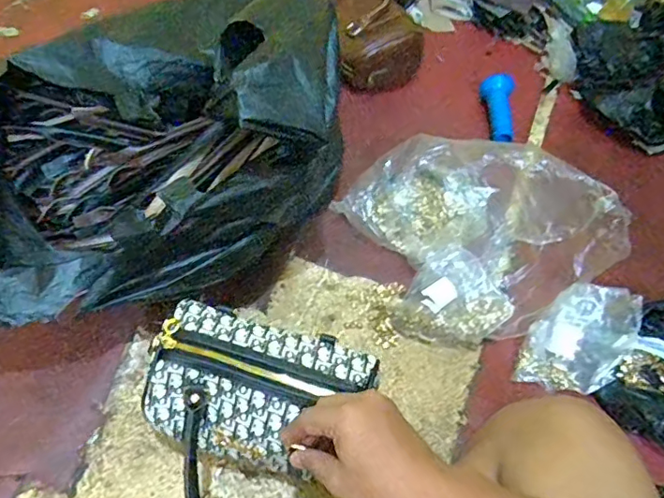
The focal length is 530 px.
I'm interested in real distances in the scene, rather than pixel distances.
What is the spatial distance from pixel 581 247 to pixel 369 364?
34.0cm

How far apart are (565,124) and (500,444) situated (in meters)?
0.88

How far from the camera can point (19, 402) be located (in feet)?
1.88

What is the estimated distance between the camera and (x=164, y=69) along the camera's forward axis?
64.7 cm

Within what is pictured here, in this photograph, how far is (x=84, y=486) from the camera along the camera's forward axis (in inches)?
20.96

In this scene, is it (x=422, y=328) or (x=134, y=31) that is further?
(x=134, y=31)

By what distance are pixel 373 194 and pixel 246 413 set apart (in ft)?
1.29

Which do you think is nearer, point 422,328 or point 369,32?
point 422,328

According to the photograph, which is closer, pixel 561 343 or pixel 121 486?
pixel 121 486

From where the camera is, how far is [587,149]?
1.14 meters

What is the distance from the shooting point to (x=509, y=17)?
1.18 metres

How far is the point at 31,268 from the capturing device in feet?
1.79

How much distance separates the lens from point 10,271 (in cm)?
53.6

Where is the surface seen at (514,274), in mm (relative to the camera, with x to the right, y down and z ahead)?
(249, 35, 732)

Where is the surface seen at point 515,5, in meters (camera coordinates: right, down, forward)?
(0.401, -0.534, 1.173)

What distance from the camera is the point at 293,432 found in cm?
42.9

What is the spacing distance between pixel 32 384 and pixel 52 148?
0.942ft

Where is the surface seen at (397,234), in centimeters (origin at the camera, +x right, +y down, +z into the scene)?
(9.3, -2.1, 75.9)

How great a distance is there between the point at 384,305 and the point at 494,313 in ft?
0.45

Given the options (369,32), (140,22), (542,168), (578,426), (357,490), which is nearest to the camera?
(357,490)

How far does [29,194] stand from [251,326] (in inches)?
13.99

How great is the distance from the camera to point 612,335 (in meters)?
0.67

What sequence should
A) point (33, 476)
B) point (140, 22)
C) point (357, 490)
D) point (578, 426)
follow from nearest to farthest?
point (357, 490) → point (578, 426) → point (33, 476) → point (140, 22)
